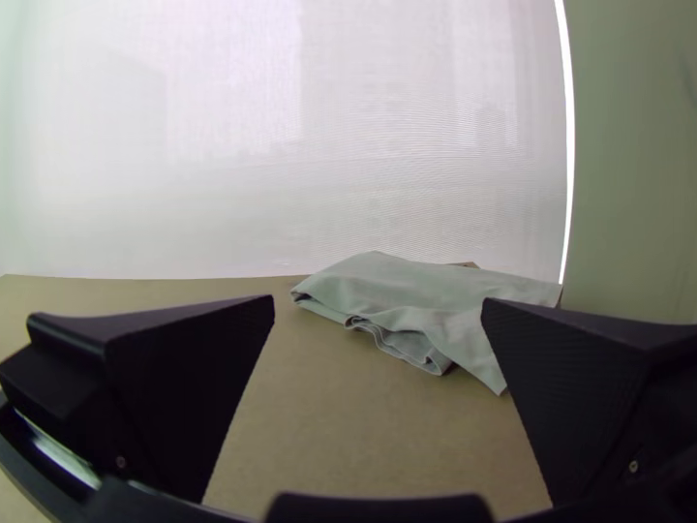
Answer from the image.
Operator: How far into the scene is pixel (206, 359), counting from the camera? (Unit: inches) Round it. Number only.
Robot: 3
Operator: in the picture how much farther away pixel (597, 244) is than pixel (246, 23)
(Unit: inches) Round it. Number only.
Robot: 4
Operator: Measure the straight-line distance from pixel (172, 178) to pixel (246, 23). (Unit: inches) Round it. Number only.
Robot: 12
Operator: What's the range from the camera to pixel (327, 326)? (Unit: inches) Round it. Number only.
Robot: 16
